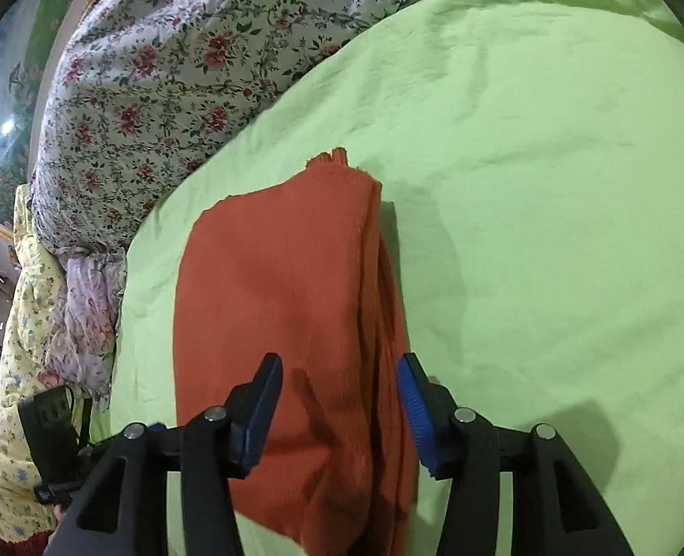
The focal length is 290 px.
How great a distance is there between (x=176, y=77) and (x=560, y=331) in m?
0.445

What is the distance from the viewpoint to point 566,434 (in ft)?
0.295

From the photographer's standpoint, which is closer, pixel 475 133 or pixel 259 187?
pixel 475 133

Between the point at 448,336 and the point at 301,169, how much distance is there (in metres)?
0.217

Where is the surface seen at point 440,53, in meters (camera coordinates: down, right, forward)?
(-0.209, 0.091, 0.195)

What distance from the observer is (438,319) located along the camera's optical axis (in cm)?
15.3

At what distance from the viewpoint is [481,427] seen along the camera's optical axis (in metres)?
0.068

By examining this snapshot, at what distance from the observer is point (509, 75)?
0.522 feet

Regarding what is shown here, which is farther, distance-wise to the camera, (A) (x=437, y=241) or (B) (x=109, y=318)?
(B) (x=109, y=318)

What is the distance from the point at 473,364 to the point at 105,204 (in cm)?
65.1

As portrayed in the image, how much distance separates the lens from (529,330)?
0.120 meters

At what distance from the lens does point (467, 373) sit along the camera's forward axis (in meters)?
0.133

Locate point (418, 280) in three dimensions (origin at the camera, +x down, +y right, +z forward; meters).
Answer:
(0.001, 0.046, 0.168)

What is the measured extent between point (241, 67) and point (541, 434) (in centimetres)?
40.8

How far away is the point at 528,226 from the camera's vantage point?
0.133 m

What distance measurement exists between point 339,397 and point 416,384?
0.052 meters

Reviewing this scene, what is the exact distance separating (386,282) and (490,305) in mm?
63

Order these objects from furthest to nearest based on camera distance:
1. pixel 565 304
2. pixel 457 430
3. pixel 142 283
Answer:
pixel 142 283
pixel 565 304
pixel 457 430

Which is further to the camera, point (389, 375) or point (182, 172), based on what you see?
point (182, 172)

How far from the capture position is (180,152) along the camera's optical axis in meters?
0.369

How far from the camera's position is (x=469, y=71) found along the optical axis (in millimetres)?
180

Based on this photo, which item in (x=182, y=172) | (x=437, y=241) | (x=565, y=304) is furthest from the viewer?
(x=182, y=172)

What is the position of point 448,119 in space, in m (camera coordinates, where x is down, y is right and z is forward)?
(-0.122, 0.081, 0.185)
